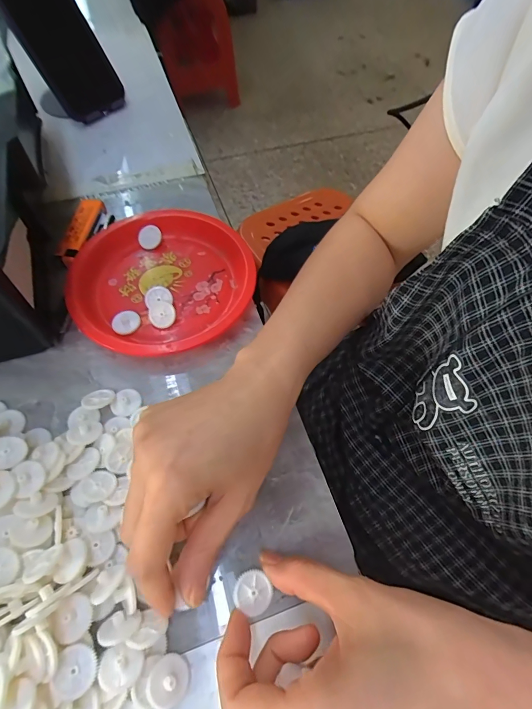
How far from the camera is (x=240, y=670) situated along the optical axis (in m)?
0.169

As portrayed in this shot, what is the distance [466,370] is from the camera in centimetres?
22.5

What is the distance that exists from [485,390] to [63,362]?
300 millimetres

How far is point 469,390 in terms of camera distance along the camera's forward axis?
0.754ft

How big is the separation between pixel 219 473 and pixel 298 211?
2.359ft

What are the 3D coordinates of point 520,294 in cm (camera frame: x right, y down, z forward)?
(13.6, -3.2, 19.7)

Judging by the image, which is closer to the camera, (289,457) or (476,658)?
(476,658)

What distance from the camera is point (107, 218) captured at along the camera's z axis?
357mm

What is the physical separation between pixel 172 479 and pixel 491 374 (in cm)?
19.2

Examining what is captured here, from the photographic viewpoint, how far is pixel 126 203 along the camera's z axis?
1.252 feet

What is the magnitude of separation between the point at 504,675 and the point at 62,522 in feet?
0.761

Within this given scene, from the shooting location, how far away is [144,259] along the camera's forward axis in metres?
0.340

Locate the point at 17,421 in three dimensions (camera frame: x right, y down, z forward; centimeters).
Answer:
(-17.5, 4.8, 26.0)

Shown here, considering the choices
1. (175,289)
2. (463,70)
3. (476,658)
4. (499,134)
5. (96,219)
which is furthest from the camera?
(96,219)

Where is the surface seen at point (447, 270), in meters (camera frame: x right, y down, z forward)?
(0.112, -0.052, 0.227)

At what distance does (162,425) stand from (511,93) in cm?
25.2

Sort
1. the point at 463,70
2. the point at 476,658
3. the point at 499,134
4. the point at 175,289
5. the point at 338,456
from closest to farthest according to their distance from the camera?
the point at 476,658 < the point at 499,134 < the point at 463,70 < the point at 175,289 < the point at 338,456

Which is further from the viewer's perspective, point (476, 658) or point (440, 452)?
point (440, 452)

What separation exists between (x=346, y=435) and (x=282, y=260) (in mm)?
370

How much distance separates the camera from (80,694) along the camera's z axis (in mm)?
181

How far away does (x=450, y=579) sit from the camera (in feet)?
0.972

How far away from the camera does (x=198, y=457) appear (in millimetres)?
182

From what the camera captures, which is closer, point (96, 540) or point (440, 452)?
point (96, 540)
